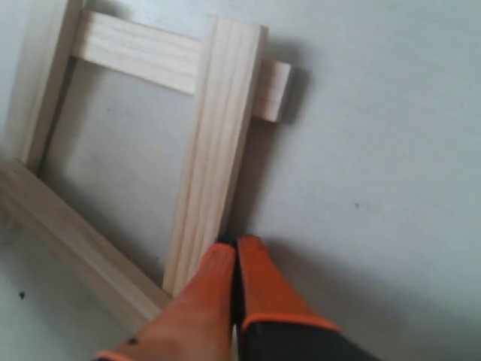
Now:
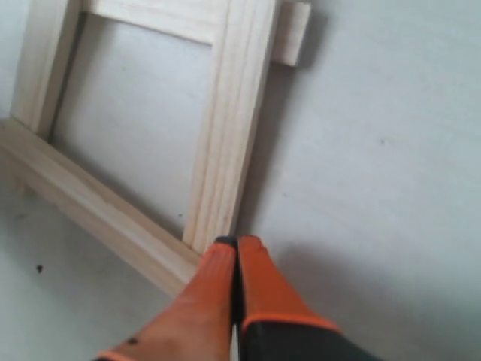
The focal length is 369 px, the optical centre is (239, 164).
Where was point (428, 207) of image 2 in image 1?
[404, 275]
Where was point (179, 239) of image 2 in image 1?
[159, 285]
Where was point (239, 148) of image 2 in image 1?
[216, 201]
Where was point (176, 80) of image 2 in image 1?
[159, 126]
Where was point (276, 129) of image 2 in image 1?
[255, 183]
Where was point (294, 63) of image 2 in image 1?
[275, 119]
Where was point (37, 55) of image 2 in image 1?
[26, 94]
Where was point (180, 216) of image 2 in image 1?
[159, 260]
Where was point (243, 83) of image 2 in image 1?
[222, 138]
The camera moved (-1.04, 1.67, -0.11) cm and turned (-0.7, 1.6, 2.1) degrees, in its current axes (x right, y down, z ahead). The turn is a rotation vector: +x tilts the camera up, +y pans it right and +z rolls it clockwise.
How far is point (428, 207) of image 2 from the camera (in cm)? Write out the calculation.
In image 1: (404, 275)
Lens distortion: small
Without the rotation = (404, 275) rotated by (0.7, -1.6, -2.1) degrees = (395, 263)
Parallax in y = 263 - 207 = 56 px
Pixels from centre = 263 - 164 = 99 px
Depth = (focal length * move down - pixels from centre * move ahead) / parallax = (369 * 1.67 - 99 * (-0.11)) / 56 = (616.23 - (-10.89)) / 56 = 627.12 / 56 = 11.2 cm
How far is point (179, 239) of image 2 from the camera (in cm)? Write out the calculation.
In image 1: (159, 285)
Lens distortion: small
Without the rotation = (159, 285) rotated by (0.7, -1.6, -2.1) degrees = (153, 284)
Parallax in y = 284 - 239 = 45 px
Pixels from centre = 284 - 164 = 120 px
Depth = (focal length * move down - pixels from centre * move ahead) / parallax = (369 * 1.67 - 120 * (-0.11)) / 45 = (616.23 - (-13.2)) / 45 = 629.43 / 45 = 14.0 cm
